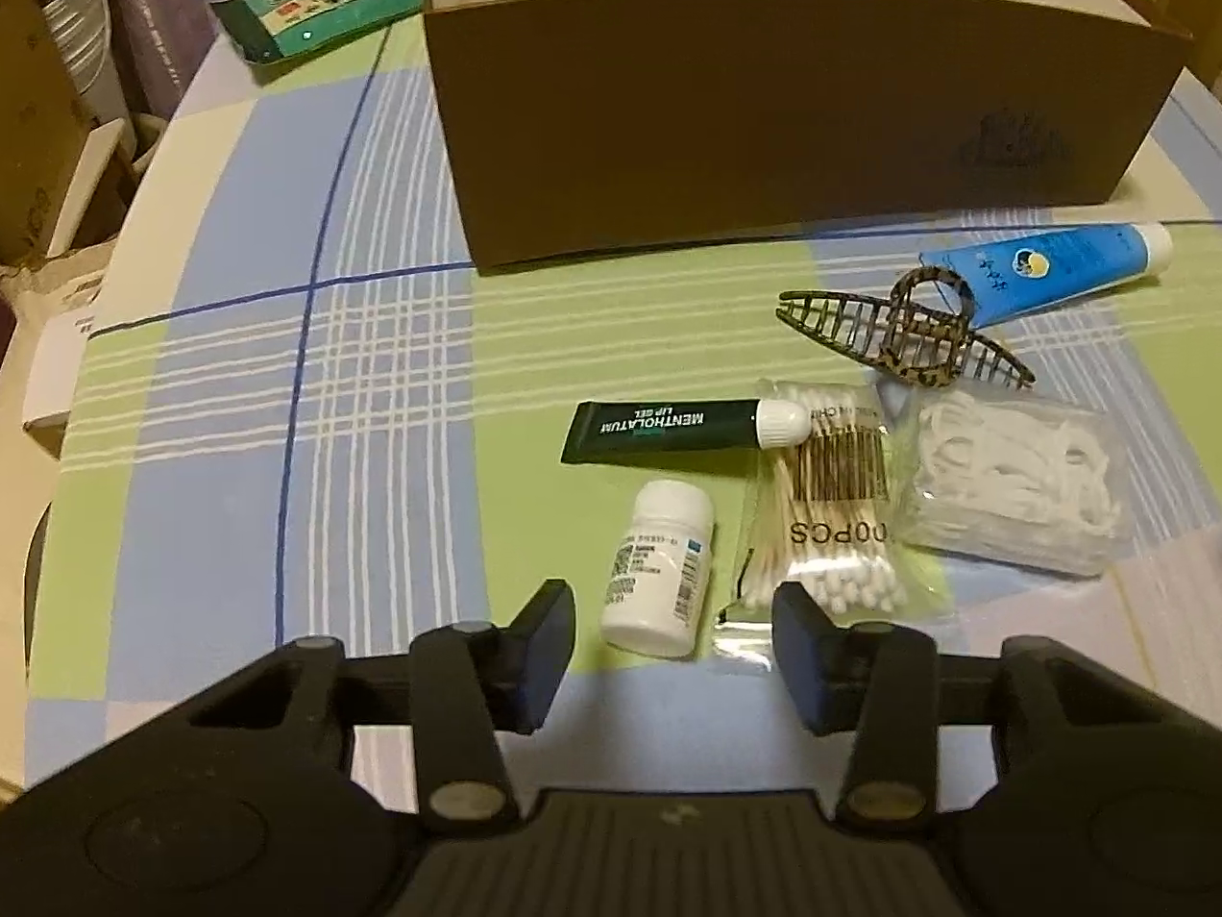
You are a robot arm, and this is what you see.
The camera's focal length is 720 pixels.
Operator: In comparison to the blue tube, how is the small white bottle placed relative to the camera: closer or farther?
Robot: Closer.
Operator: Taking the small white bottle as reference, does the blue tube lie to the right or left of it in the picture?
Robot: Right.
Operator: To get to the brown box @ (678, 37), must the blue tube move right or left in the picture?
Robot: Left.
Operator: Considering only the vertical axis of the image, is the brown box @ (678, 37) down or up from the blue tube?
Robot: Up.
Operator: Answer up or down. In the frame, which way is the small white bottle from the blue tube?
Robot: Down.
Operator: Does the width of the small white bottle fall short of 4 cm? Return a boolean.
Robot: True
